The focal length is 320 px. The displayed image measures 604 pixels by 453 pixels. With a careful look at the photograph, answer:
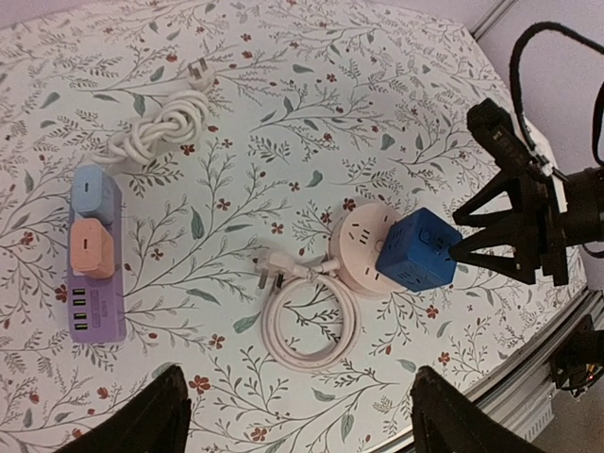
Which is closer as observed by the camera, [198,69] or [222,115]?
[198,69]

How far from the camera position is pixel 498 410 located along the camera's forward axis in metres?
0.35

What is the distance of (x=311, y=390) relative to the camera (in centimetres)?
29.8

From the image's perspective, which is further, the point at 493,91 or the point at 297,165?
the point at 493,91

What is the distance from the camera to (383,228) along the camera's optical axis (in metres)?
0.35

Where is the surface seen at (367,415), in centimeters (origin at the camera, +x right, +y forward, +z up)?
(7.5, 30.2, -21.2)

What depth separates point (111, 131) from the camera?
12.66 inches

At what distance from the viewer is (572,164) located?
0.55m

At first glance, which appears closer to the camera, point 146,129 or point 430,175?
point 146,129

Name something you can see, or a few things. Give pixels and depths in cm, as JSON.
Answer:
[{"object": "hub", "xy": [361, 238], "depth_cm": 33.5}, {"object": "cube", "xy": [416, 250], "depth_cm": 28.2}, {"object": "purple power strip", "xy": [98, 312], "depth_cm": 23.7}, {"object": "loose white plug", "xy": [277, 261], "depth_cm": 30.5}]

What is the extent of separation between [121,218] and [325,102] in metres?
0.30

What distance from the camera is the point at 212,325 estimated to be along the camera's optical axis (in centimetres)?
29.3

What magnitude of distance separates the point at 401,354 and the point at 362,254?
130 millimetres

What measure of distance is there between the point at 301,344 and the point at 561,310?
0.50 metres

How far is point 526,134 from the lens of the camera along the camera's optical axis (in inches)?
6.48

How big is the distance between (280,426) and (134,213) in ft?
0.86

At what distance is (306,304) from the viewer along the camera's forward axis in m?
0.33

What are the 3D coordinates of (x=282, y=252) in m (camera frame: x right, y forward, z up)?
(-0.017, 0.333, -0.032)
